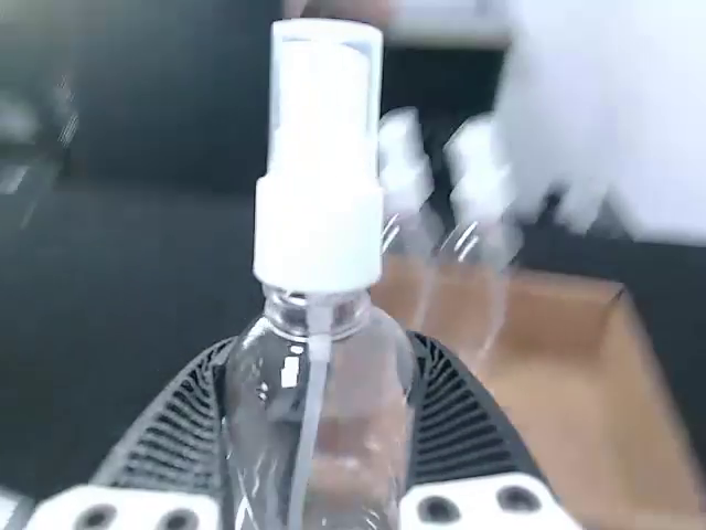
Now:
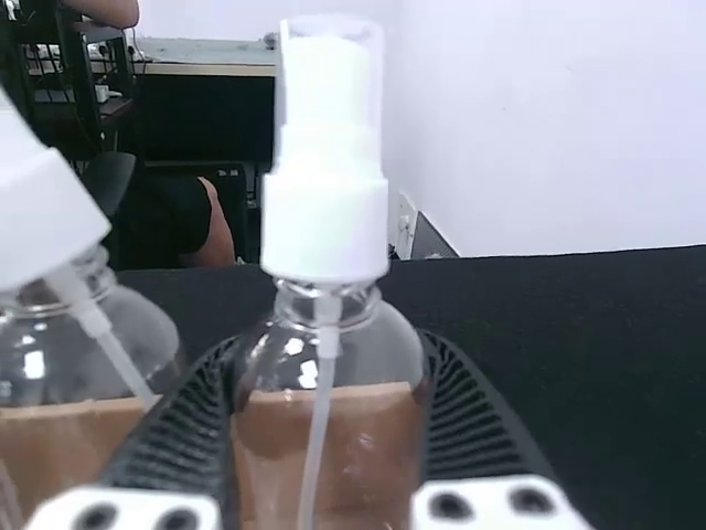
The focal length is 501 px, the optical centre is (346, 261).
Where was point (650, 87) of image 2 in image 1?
out of view
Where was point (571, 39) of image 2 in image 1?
out of view
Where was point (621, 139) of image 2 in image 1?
out of view
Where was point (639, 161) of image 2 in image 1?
out of view
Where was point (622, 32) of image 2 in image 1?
out of view
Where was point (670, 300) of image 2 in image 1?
out of view
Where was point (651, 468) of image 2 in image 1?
out of view
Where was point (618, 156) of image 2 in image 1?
out of view
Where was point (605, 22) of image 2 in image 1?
out of view
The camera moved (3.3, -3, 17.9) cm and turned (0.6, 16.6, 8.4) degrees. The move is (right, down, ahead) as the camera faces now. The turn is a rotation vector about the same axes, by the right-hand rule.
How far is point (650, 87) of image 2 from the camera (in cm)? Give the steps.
Same point in image 1: out of view, so can't triangulate
Depth by eye ≈ 56.4 cm
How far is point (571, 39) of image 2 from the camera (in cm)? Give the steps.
Same point in image 1: out of view, so can't triangulate
Depth by eye ≈ 68.4 cm
